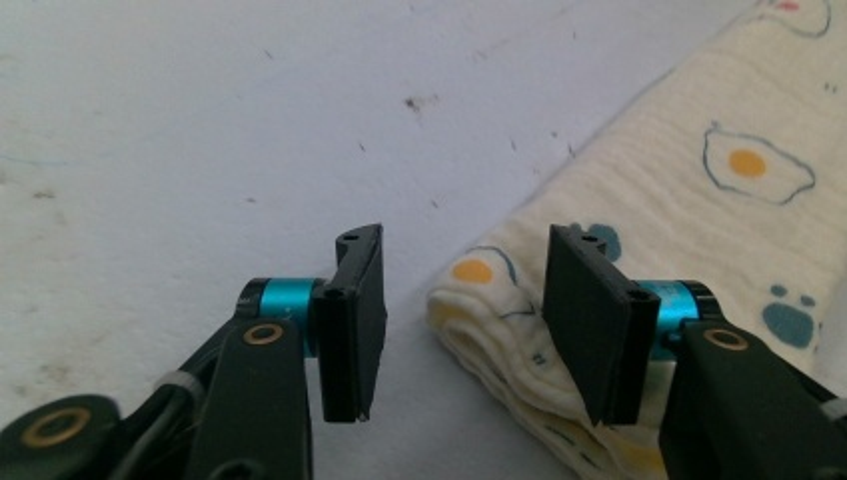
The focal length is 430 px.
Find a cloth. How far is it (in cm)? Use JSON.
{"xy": [704, 185], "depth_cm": 11.9}
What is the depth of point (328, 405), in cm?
7.5
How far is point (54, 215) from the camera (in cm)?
12.0
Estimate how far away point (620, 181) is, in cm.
11.4
